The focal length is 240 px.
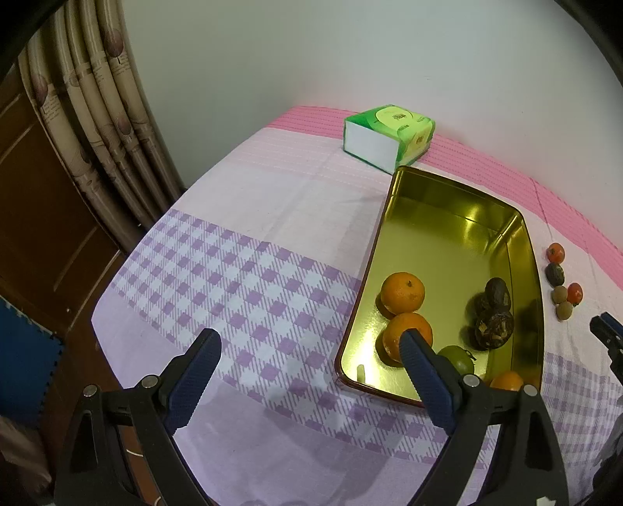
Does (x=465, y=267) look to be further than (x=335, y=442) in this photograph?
Yes

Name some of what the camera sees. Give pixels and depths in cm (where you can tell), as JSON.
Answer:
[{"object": "wooden door", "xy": [35, 217]}, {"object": "gold tin tray", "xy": [428, 241], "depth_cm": 24.3}, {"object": "curtain", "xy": [97, 117]}, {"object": "green tissue box", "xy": [387, 137], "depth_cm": 27.6}, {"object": "checked tablecloth", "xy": [234, 272], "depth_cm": 23.3}]

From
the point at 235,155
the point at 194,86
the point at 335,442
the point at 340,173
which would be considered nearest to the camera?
the point at 335,442

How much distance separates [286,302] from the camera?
0.694ft

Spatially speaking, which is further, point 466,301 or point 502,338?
point 466,301

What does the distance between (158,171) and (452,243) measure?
43.12 inches

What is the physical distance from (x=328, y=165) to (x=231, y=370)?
0.291 m

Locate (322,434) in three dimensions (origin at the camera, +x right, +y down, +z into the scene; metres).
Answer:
(0.009, 0.131, 0.150)

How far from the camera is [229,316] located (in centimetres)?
20.7

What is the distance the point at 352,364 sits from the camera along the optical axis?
0.587ft

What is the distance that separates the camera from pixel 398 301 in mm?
181

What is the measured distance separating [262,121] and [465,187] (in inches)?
21.94

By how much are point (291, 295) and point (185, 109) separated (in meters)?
0.805

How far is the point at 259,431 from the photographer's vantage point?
152 mm

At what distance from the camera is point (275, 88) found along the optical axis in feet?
1.555

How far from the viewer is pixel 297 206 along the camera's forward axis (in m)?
0.279

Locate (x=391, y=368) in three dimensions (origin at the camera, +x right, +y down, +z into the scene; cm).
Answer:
(6.6, 8.5, 17.5)

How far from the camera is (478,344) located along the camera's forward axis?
0.177 meters
